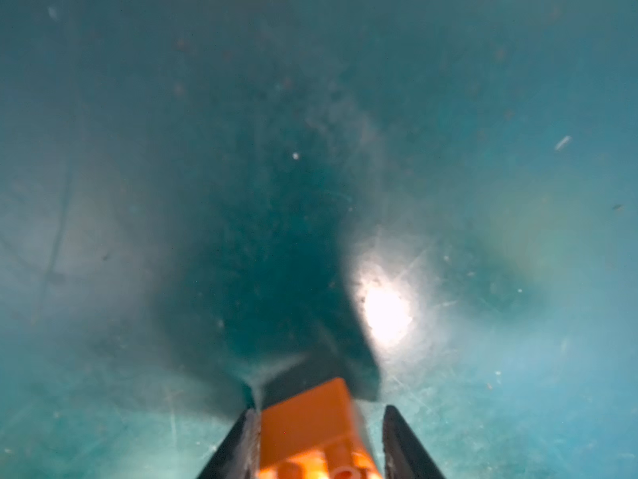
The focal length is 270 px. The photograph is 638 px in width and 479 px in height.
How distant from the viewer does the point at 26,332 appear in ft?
0.22

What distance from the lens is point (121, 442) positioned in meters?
0.09

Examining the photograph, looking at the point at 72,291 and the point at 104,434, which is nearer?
the point at 72,291

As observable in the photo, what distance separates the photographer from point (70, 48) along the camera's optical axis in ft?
0.16

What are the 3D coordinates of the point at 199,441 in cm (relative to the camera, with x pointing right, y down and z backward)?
(-4.3, 6.8, -9.4)

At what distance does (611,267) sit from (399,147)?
84 millimetres

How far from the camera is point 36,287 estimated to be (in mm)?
64

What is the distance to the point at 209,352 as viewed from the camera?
78mm

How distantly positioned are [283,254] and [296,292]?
1.2cm

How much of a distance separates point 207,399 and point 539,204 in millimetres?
113

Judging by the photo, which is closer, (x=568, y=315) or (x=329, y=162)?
(x=329, y=162)

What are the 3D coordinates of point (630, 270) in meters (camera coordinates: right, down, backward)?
(0.102, 0.009, -0.087)

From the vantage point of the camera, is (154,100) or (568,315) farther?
(568,315)

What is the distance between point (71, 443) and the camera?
8.6 centimetres

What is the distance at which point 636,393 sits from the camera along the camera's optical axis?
0.393 feet

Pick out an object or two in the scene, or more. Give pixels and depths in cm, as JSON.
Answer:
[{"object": "orange brick", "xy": [311, 428], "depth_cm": 8.1}]

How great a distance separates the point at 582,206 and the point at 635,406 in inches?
4.96

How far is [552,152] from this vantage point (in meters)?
0.07
